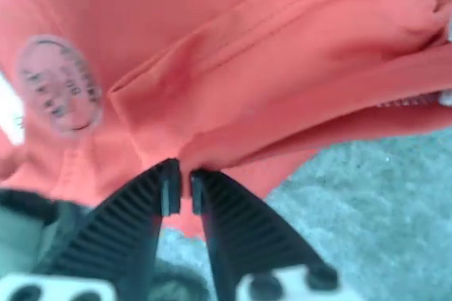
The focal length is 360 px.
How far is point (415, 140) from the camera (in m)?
0.155
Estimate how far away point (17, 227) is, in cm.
13.9
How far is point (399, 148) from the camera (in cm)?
15.7
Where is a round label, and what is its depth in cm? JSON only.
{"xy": [56, 83], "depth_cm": 12.8}
